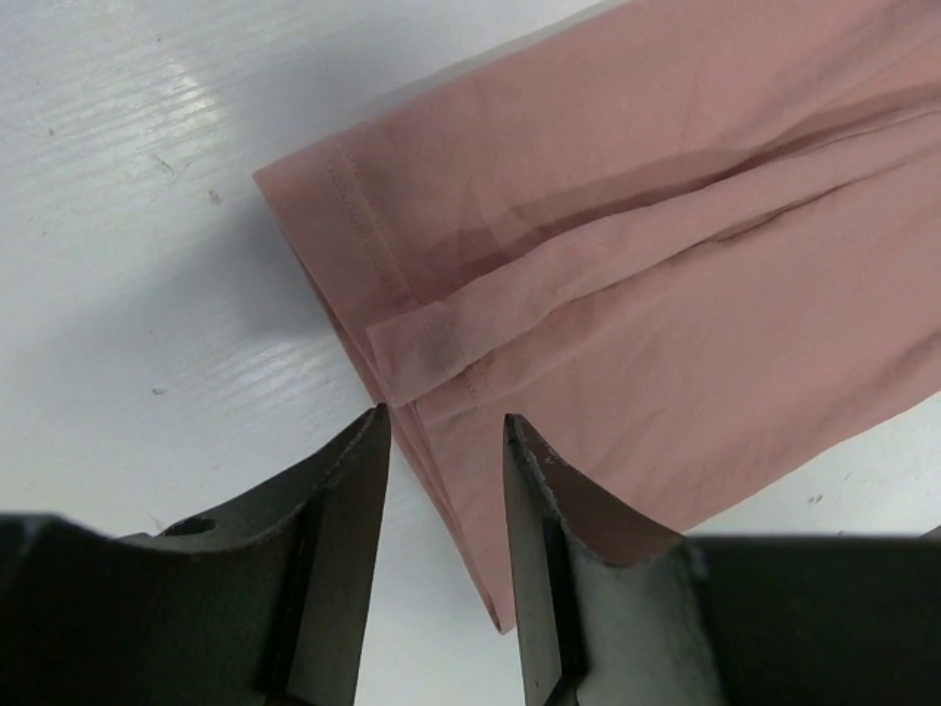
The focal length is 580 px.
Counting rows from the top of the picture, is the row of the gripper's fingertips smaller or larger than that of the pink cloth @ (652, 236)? larger
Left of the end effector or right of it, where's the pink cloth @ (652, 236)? right
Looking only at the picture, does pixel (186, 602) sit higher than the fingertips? no
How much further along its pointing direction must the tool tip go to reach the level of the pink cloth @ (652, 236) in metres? 0.076
